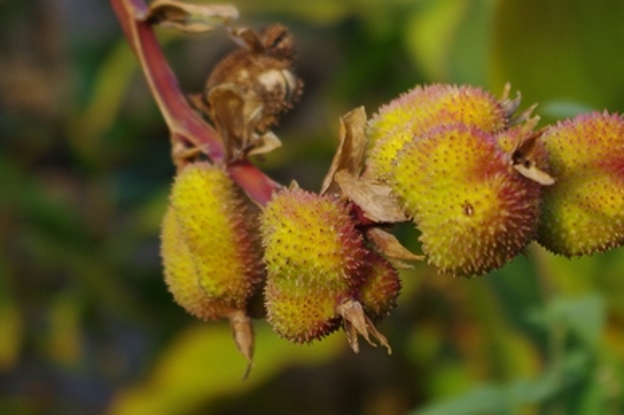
The camera is separated from the red tipped seed pod at <465, 198> by 9.5 in.
The image puts the reddish stem at <137, 12> at a depth of 10.9 in.
The depth at the yellow green seed pod at <209, 243> is 10.0 in.
Measured from the camera, the spot at pixel <537, 164> is 9.8 in away.
Of the spot at pixel <521, 81> and the spot at pixel <195, 161>, the lower depth value goes to the spot at pixel <195, 161>.
